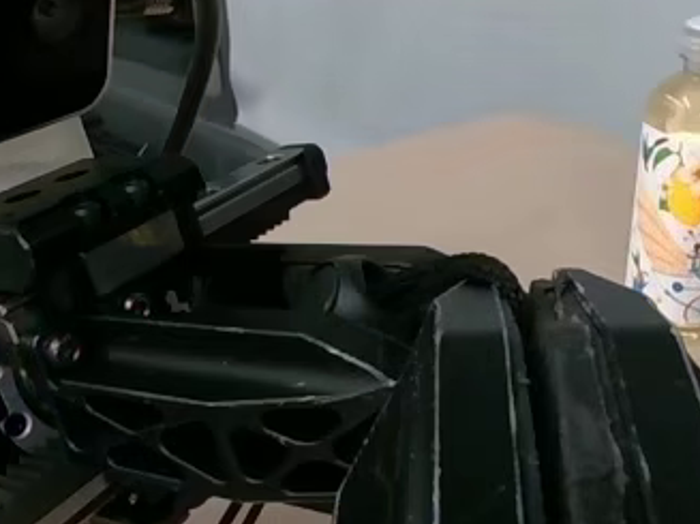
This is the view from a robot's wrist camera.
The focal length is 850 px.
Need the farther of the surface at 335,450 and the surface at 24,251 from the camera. The surface at 24,251
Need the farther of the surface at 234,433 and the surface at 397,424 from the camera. The surface at 234,433
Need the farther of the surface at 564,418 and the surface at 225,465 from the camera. The surface at 225,465
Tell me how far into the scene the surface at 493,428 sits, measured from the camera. Approximately 64 millimeters
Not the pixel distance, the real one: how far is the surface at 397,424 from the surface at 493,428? Approximately 9 millimeters
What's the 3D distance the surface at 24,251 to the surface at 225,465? Approximately 45 millimeters
